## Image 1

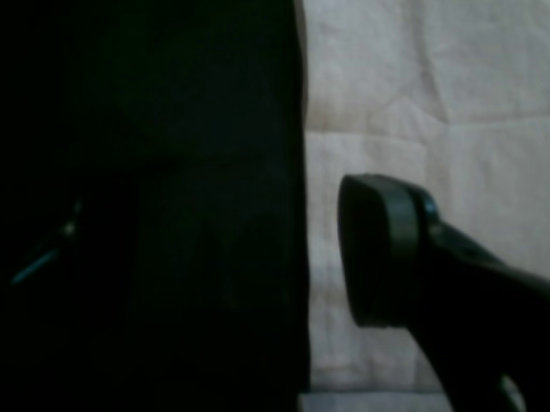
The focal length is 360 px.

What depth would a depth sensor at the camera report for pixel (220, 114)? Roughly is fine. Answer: Roughly 0.17 m
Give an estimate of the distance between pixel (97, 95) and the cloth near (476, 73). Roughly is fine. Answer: Roughly 0.18 m
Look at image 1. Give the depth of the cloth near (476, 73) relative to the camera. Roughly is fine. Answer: Roughly 0.18 m
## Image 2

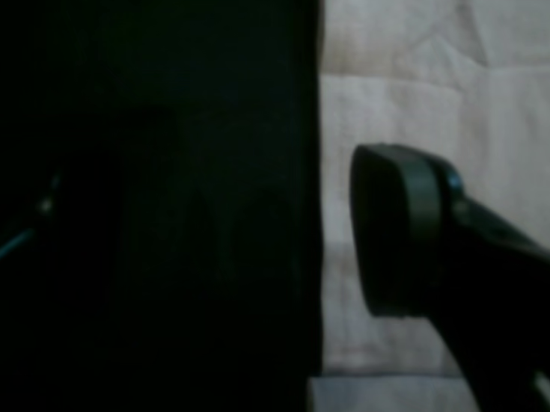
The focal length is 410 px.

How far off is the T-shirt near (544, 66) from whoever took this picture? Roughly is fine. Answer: Roughly 0.17 m
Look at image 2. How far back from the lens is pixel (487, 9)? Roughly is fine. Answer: Roughly 0.17 m
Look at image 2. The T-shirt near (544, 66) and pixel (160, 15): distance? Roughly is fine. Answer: Roughly 0.16 m
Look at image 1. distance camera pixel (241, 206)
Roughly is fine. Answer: Roughly 0.17 m
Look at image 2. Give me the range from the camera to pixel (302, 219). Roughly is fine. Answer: Roughly 0.17 m
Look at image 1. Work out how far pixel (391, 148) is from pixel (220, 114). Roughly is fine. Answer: Roughly 0.08 m
